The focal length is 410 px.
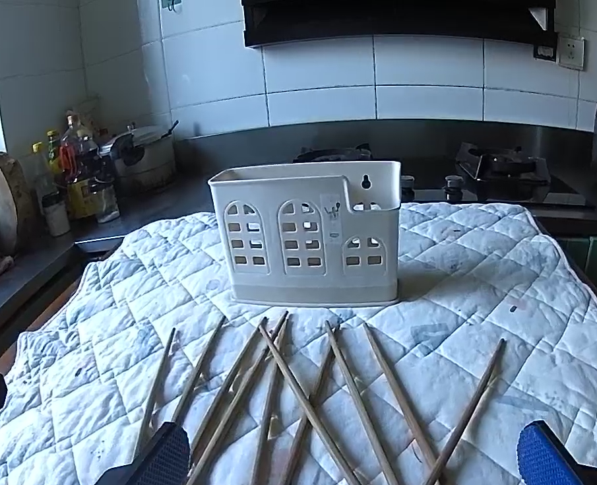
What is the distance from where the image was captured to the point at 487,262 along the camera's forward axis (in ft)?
1.60

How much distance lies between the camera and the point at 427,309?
1.324 feet

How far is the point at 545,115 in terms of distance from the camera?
1.07 metres

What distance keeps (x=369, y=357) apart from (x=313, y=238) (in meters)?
0.13

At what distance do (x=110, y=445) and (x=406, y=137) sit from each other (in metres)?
1.11

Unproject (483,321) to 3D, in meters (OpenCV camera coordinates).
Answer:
(0.187, 0.077, 0.376)

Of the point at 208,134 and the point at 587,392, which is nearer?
the point at 587,392

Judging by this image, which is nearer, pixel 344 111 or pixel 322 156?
pixel 322 156

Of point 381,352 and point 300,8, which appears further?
point 300,8

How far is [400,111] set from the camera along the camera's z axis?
1160mm

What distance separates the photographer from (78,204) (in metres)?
0.97

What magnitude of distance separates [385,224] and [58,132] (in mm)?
1043

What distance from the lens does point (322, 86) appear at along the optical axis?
116.8 cm

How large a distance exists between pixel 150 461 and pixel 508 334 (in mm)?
357

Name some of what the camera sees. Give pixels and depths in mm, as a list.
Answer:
- white quilted cloth [582,324]: 337 mm
- stove [502,173]: 886 mm
- white plastic utensil holder [309,242]: 412 mm

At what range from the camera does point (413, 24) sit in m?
0.99

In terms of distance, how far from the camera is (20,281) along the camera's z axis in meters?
0.71

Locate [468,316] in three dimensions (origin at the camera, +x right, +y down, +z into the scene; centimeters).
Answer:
(17.4, 7.3, 38.7)
